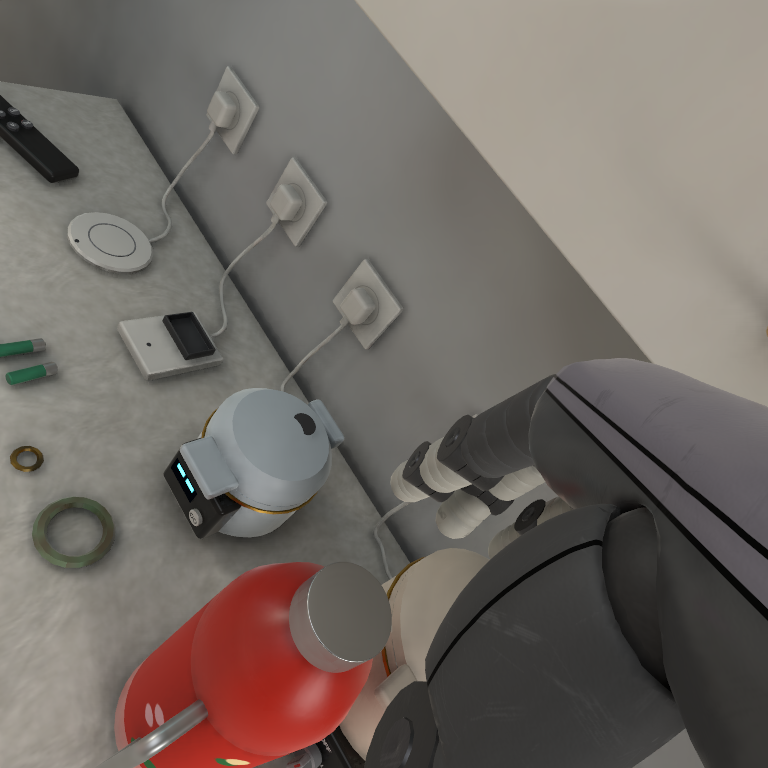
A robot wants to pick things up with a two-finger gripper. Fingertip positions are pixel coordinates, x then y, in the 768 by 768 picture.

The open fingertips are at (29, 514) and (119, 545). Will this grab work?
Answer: Yes

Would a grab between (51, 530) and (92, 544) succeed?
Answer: No

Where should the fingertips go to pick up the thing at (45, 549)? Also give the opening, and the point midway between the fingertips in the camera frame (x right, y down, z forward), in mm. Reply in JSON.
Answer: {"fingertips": [[27, 515], [118, 550]], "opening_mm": 90, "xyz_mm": [-303, 146, 578]}

